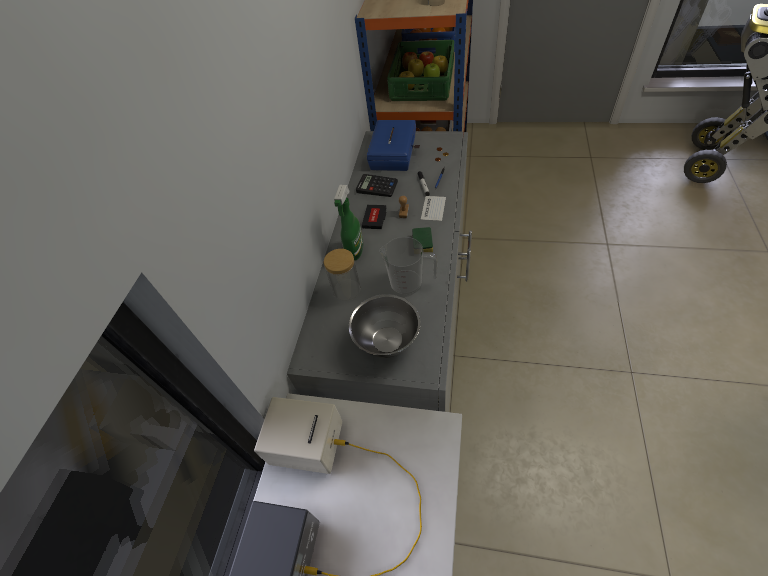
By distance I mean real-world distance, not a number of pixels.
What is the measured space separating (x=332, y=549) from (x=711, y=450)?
1.63 m

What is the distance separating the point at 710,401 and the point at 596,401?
0.47 m

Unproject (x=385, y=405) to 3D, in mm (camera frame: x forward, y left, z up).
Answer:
(1205, -4, -322)

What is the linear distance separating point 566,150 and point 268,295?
2650 mm

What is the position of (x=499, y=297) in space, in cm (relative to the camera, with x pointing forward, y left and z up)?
(233.3, -61.3, -5.0)

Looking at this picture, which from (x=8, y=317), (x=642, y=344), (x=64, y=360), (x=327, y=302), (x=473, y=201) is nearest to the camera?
(x=8, y=317)

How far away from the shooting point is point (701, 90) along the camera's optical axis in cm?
285.7

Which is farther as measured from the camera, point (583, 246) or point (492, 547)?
point (583, 246)

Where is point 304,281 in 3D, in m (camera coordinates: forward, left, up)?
(1.348, 0.244, 0.020)

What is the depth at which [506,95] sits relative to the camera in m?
3.14

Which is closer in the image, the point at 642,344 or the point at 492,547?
the point at 492,547

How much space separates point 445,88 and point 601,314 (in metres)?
1.33

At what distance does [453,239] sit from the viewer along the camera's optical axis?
59.37 inches

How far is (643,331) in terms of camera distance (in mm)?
2124

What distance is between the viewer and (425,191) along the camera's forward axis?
1.65 metres

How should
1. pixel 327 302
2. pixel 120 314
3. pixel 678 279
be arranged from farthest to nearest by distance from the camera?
pixel 678 279
pixel 327 302
pixel 120 314

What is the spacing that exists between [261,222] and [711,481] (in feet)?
6.29

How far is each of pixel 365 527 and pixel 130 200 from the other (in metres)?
0.85

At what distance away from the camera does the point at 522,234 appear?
2592 mm

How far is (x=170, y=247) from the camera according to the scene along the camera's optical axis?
730 millimetres

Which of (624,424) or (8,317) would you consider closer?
(8,317)

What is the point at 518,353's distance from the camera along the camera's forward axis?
2.12 meters

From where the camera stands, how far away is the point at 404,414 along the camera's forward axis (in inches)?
46.59
